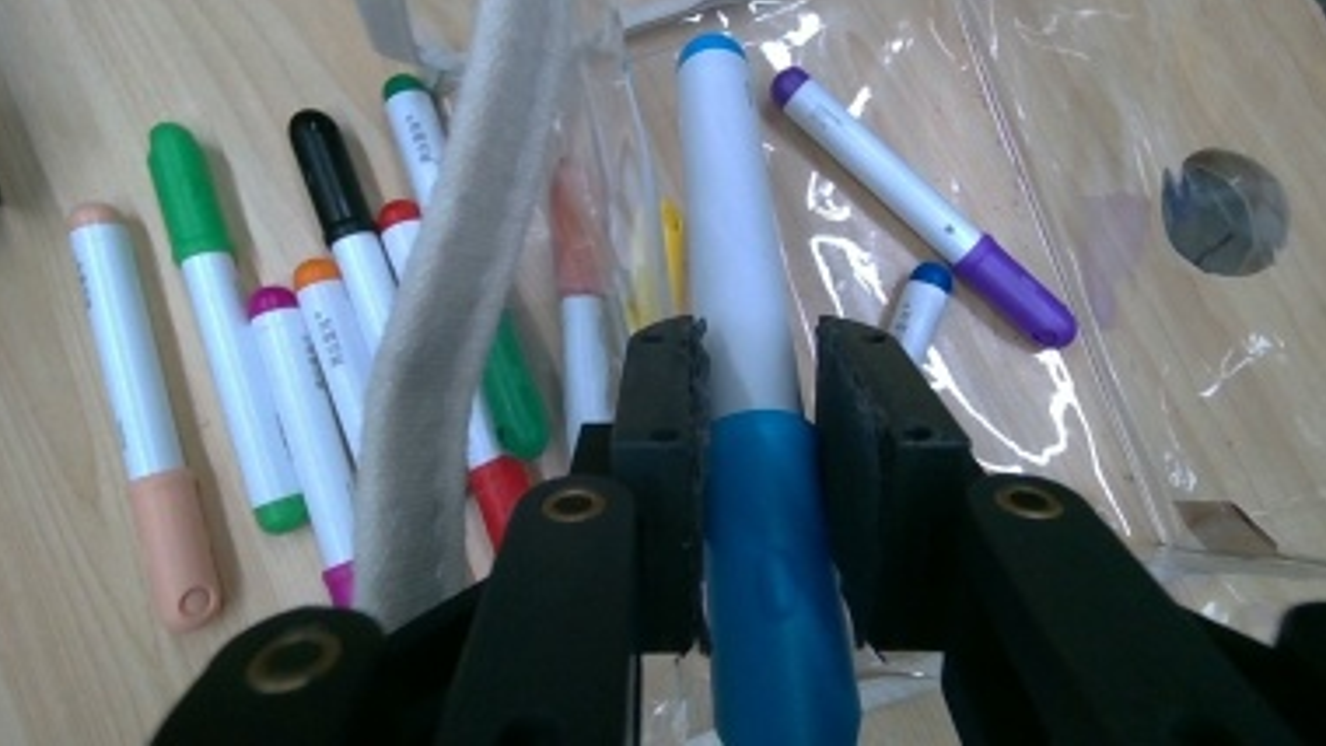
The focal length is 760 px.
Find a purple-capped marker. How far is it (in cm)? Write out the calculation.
Pixel: (925, 211)
Edge pixels: (779, 73), (1066, 341)
Span in pixels = √((1066 − 779)² + (341 − 73)²) = 393 px
Real span ≈ 13.4 cm
Distance = focal length × real span ÷ span in pixels = 760 × 13.4 ÷ 393 = 25.9 cm
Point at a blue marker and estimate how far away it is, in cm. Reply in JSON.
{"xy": [736, 432], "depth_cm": 10.7}
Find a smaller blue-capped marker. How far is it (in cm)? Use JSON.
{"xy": [914, 306], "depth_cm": 25.6}
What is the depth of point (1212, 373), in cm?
27.5
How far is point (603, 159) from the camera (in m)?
0.26
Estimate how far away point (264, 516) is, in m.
0.23
